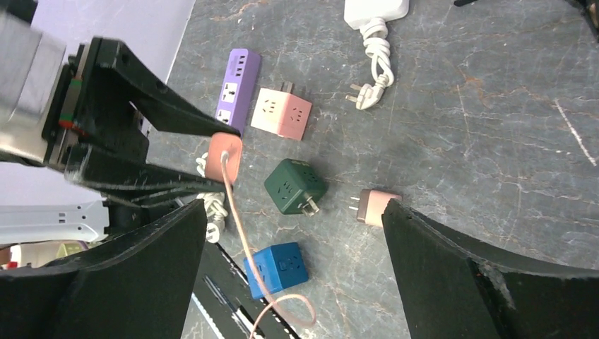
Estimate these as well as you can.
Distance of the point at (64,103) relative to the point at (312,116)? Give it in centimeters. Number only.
32.8
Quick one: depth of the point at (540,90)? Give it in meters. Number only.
0.296
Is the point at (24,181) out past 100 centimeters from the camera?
No
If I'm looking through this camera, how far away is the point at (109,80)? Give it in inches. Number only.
7.8
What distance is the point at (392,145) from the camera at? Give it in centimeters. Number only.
38.2
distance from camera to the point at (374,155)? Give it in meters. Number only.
0.395
